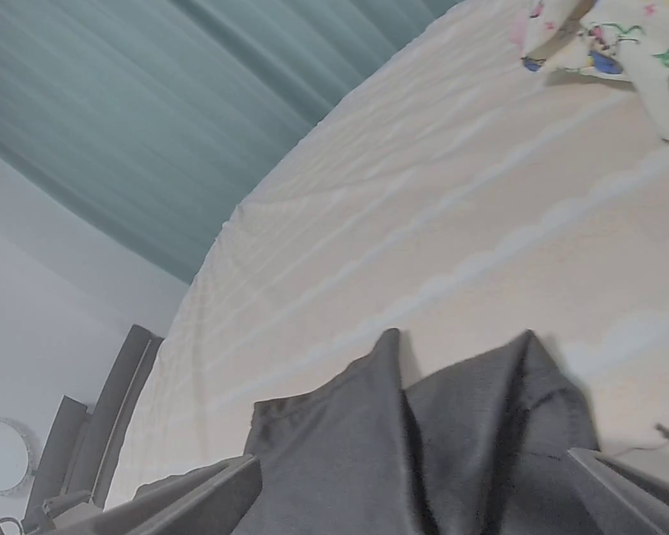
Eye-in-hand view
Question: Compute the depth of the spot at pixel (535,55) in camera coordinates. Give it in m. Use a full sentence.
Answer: The depth of the spot at pixel (535,55) is 0.196 m.

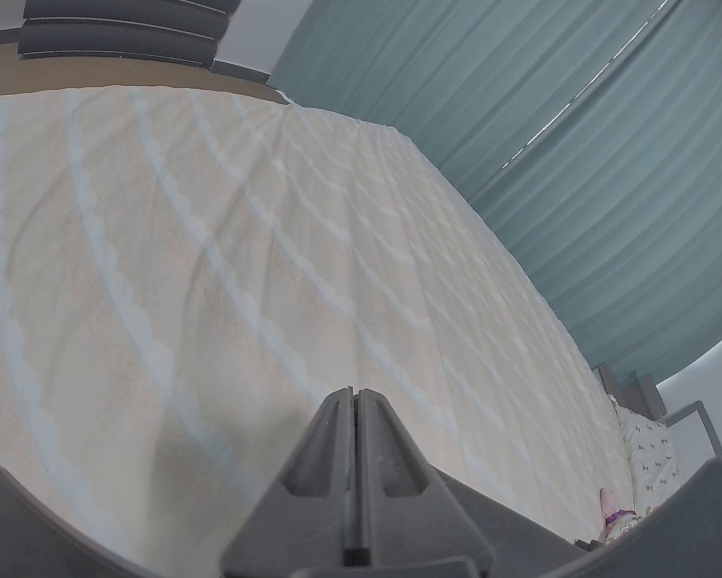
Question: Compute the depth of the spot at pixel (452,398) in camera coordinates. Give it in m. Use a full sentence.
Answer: The depth of the spot at pixel (452,398) is 0.249 m.

